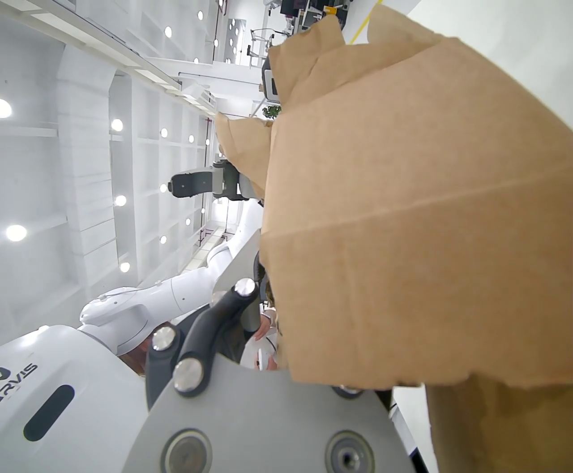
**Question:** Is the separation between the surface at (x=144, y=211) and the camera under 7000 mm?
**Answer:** yes

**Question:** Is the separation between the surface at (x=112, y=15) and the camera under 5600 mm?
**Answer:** yes

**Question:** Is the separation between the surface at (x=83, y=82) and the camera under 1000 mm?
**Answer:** no

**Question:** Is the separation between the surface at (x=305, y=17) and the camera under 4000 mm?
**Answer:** yes

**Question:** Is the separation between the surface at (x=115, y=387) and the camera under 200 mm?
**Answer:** no

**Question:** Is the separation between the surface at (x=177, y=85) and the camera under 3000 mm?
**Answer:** no

